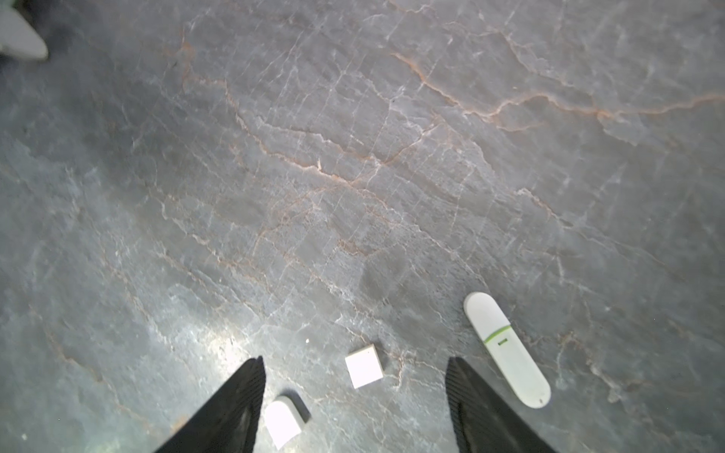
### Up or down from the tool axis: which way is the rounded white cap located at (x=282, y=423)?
down

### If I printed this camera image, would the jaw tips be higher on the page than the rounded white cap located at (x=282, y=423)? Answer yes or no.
Yes

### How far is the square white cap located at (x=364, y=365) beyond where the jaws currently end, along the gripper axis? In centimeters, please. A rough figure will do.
3

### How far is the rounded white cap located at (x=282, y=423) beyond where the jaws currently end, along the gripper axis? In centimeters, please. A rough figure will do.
2

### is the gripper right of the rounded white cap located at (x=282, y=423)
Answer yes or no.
Yes

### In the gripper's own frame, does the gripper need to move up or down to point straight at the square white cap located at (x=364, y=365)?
down

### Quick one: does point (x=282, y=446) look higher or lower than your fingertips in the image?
Lower

